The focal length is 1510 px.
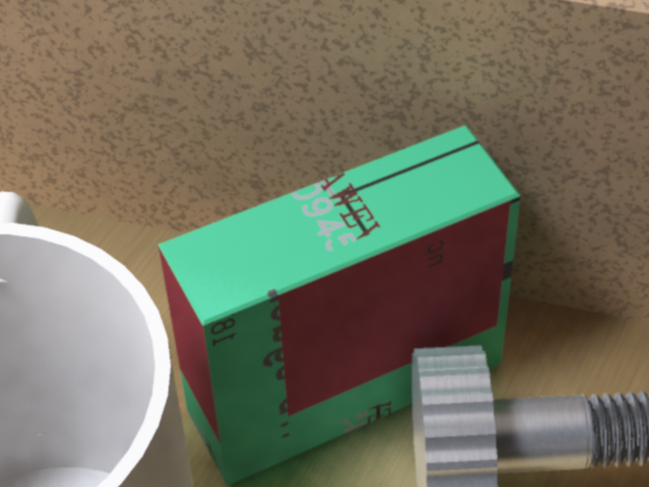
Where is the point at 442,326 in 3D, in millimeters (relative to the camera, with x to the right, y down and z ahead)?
(32, 22, 410)

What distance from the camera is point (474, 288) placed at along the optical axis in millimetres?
404

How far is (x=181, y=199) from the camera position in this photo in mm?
463

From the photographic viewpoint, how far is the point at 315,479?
1.375ft

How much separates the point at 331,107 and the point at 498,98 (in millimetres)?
48

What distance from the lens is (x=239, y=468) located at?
1.359 feet

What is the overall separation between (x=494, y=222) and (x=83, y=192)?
0.147m

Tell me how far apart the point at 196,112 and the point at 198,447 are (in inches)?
3.72

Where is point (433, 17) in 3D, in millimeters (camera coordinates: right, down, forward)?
(27, -57, 379)

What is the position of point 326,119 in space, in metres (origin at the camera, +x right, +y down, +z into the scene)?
(0.000, -0.034, 0.418)

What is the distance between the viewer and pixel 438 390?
1.250 ft

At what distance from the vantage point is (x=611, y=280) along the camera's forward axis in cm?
43.9

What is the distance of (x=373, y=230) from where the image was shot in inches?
14.77

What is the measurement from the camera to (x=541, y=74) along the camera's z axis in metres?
0.384

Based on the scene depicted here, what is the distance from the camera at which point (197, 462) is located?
42.4 centimetres
